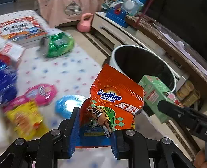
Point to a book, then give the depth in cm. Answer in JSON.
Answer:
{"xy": [19, 29], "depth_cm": 27.9}

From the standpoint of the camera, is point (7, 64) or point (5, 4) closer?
point (7, 64)

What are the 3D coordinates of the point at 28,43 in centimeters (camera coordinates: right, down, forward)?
(-19.9, -10.7, 26.8)

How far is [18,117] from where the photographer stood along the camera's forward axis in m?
0.125

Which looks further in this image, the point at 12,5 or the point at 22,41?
the point at 12,5

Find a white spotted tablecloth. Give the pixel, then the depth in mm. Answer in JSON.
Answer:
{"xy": [78, 68], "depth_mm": 278}

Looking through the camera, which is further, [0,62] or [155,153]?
[0,62]

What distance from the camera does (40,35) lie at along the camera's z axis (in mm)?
283

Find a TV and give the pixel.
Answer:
(196, 25)

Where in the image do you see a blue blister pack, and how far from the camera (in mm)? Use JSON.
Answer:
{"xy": [68, 105], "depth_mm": 195}

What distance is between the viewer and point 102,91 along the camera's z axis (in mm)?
116

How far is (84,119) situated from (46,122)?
0.330 ft

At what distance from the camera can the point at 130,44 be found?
105.5 cm

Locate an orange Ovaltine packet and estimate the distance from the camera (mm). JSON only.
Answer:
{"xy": [114, 99], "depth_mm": 112}

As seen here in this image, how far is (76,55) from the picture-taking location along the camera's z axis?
12.08 inches

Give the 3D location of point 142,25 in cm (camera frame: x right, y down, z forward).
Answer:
(34.7, -49.7, 92.1)

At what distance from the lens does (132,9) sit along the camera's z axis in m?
1.087

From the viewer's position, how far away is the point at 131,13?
1.112 meters

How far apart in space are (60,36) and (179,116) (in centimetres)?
32.5

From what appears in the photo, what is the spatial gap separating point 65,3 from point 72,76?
50.00 inches

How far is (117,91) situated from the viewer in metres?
0.116

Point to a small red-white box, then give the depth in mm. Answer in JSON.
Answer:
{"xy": [5, 50], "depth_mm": 191}

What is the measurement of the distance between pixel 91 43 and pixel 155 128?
4.127 feet
